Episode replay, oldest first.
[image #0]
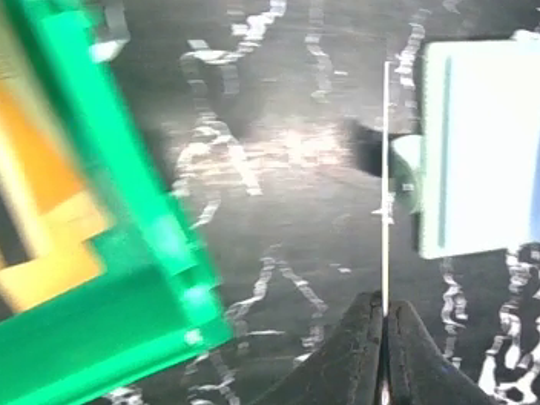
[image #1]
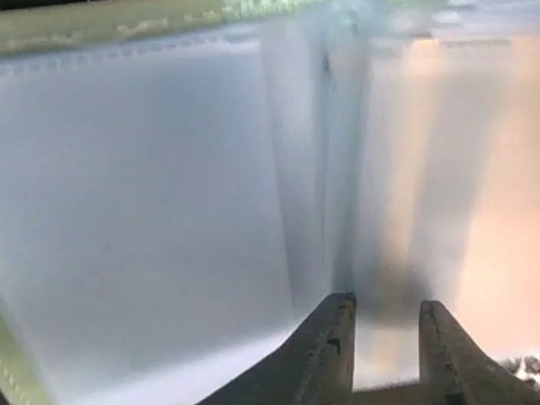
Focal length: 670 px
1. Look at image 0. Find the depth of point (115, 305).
About 28.4 cm
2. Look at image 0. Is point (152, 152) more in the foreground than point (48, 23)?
No
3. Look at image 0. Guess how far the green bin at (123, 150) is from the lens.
About 20.2 cm
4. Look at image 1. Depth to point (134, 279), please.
About 13.4 cm
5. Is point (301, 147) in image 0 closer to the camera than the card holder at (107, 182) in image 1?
No
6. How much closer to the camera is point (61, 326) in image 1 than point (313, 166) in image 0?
16.3 cm
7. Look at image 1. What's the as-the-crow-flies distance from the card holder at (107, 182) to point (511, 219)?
About 8.1 cm
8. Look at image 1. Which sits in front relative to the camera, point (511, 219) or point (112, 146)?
Point (112, 146)
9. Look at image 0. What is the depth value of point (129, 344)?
About 26.6 cm
